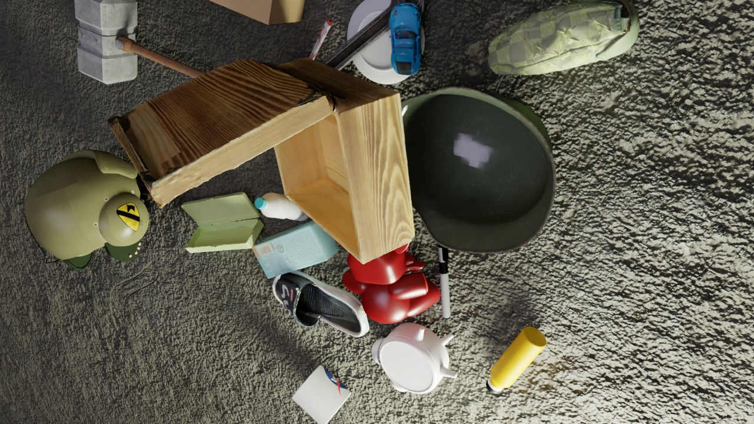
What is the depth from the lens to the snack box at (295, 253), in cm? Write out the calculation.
Opposite edges: (259, 264), (330, 236)
Actual size across the line of sight ≈ 15.0 cm
Size in the image = √((330 - 259)² + (264 - 236)²) = 76 px
Focal length ≈ 540 px
Distance = focal length × actual size / size in the image = 540 × 15.0 / 76 = 106.6 cm
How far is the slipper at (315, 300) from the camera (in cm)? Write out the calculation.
Opposite edges: (272, 286), (369, 327)
Actual size across the line of sight ≈ 20.9 cm
Size in the image = √((369 - 272)² + (327 - 286)²) = 105 px
Distance = focal length × actual size / size in the image = 540 × 20.9 / 105 = 107.5 cm
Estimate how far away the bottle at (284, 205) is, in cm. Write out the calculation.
Opposite edges: (254, 205), (302, 211)
Actual size across the line of sight ≈ 8.8 cm
Size in the image = √((302 - 254)² + (211 - 205)²) = 48 px
Distance = focal length × actual size / size in the image = 540 × 8.8 / 48 = 99.0 cm
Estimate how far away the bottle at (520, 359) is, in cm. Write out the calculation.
Opposite edges: (539, 331), (490, 390)
Actual size across the line of sight ≈ 13.2 cm
Size in the image = √((539 - 490)² + (390 - 331)²) = 77 px
Distance = focal length × actual size / size in the image = 540 × 13.2 / 77 = 92.6 cm
